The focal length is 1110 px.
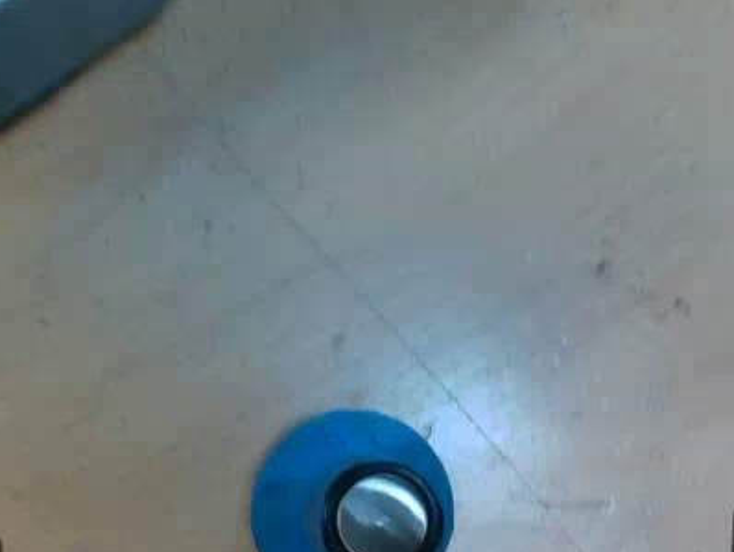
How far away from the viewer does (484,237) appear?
29.6 cm

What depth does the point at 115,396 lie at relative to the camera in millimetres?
276

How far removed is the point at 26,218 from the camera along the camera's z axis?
282mm

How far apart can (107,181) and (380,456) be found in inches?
3.91

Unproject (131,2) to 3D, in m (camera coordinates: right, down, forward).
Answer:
(-0.057, -0.066, 0.277)

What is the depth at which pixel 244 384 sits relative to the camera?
28.1 cm

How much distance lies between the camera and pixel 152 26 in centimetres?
29.5

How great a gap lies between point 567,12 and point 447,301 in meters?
0.087

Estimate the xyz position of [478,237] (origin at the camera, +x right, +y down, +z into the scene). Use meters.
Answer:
(0.029, -0.010, 0.296)

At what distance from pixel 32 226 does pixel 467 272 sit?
0.367 ft

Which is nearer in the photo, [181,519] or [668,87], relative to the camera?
[181,519]

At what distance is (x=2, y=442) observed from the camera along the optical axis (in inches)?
10.67

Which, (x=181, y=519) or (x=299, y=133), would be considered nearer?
(x=181, y=519)

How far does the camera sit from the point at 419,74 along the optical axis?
11.91 inches

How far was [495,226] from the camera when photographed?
297 millimetres

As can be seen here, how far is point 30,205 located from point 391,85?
3.88 inches

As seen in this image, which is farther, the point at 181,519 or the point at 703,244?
the point at 703,244

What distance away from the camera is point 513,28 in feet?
1.012

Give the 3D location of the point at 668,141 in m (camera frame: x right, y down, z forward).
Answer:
(0.081, -0.036, 0.308)

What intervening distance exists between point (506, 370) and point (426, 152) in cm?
6.1

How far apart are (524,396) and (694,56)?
10.5cm
